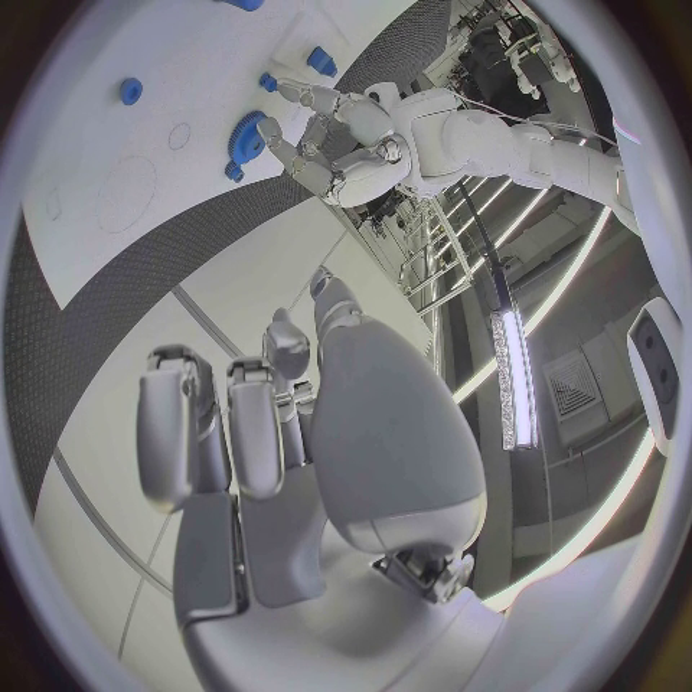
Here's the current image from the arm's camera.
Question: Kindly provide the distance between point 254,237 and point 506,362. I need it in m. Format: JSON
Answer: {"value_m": 1.19}

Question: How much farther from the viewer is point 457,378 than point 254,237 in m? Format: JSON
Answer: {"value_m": 1.19}

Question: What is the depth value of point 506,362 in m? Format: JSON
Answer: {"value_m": 0.49}

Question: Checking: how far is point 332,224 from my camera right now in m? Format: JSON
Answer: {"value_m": 1.10}

